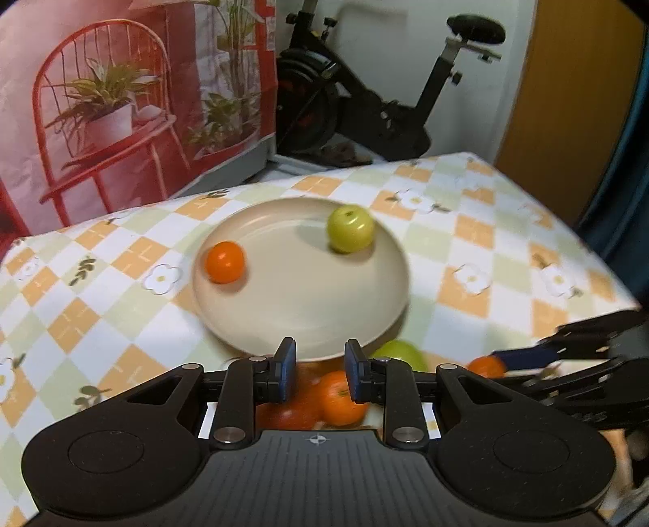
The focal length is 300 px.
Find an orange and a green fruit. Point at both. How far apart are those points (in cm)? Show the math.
Orange: pixel (226, 258), depth ~ 25.9 cm
Green fruit: pixel (350, 226), depth ~ 28.5 cm
Offset across the image ~ 11.5 cm
Depth offset = 28.5 - 25.9 = 2.6 cm
Straight-line distance = sqrt(offset across the image**2 + depth offset**2) = sqrt(11.5**2 + 2.6**2) = 11.8 cm
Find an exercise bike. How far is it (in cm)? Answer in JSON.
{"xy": [312, 107], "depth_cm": 115.8}
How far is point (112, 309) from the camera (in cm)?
25.2
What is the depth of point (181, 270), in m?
0.292
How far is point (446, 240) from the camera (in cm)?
33.5
